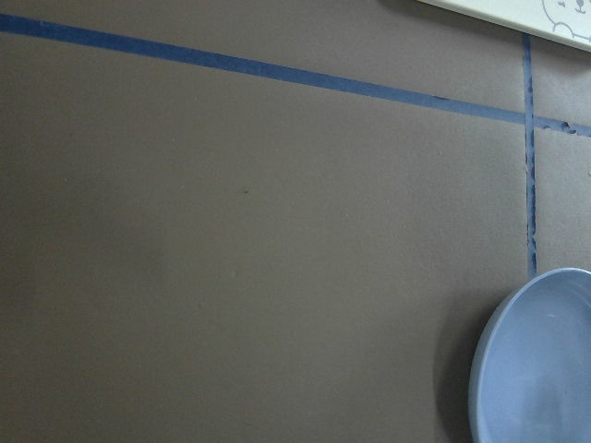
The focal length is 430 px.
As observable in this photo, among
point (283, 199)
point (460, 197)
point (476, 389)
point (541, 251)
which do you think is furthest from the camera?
point (541, 251)

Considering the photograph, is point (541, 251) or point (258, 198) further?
point (541, 251)

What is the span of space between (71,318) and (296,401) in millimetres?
146

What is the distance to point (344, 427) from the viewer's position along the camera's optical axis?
291 millimetres

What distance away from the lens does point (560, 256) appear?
1.245 ft

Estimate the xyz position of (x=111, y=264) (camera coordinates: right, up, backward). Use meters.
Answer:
(-0.104, -0.023, -0.243)

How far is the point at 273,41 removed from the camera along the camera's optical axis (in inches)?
11.35

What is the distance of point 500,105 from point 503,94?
0.011 meters

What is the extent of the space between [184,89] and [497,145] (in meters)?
0.255

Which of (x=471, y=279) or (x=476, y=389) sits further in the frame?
(x=471, y=279)

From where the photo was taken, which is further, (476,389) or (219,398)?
(476,389)

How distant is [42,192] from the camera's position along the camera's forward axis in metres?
0.232

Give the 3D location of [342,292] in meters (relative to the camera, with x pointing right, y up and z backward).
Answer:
(0.032, -0.048, -0.297)

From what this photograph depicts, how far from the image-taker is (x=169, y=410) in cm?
24.9

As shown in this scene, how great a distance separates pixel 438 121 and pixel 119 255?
25.1 cm

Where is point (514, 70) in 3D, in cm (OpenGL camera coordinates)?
(18.9, 13.2, -36.9)

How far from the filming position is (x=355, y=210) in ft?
0.999

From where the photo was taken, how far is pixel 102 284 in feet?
0.788

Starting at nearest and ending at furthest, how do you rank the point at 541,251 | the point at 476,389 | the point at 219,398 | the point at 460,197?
the point at 219,398, the point at 476,389, the point at 460,197, the point at 541,251

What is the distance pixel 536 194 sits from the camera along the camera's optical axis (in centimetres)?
37.2

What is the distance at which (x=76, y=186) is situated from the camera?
0.239m

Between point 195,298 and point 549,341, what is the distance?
298 millimetres

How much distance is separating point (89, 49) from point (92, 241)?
11.1cm
